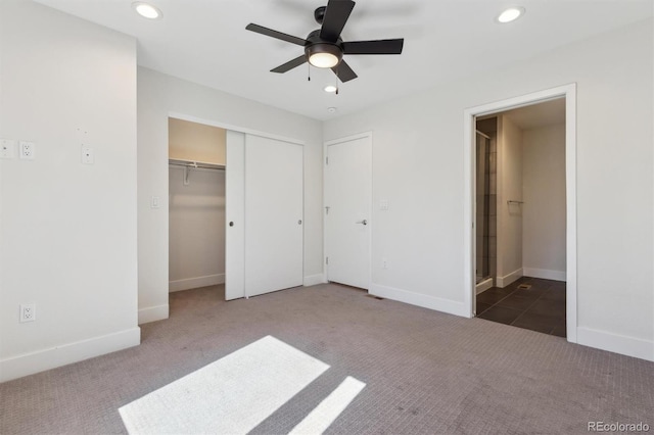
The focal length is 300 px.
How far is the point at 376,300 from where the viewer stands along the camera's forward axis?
3.71 meters

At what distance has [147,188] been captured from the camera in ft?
9.71

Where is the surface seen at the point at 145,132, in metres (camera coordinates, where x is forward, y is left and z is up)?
(2.95, 1.80, 0.85)

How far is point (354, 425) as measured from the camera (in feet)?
4.98

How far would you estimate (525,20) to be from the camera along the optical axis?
221cm

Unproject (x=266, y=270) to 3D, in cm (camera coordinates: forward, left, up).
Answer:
(403, 82, -71)

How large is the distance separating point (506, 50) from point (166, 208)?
3571mm

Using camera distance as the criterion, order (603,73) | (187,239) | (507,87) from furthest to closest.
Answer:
(187,239)
(507,87)
(603,73)

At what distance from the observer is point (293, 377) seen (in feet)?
6.46

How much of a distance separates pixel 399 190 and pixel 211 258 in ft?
9.68

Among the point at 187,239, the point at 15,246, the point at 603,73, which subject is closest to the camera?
the point at 15,246

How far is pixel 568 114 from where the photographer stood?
255cm

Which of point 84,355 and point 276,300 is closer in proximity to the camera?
point 84,355

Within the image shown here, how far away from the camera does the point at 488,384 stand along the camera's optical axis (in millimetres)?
1886

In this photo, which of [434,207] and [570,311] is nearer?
[570,311]

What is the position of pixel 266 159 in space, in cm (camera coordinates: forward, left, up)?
(402, 82, 78)

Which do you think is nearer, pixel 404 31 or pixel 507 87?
pixel 404 31

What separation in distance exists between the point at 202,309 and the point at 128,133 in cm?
196

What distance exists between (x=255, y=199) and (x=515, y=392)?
324 cm

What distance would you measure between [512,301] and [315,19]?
3.77 metres

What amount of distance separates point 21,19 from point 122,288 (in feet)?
6.55

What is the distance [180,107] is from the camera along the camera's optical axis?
322 centimetres

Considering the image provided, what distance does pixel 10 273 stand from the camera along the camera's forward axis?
1972mm
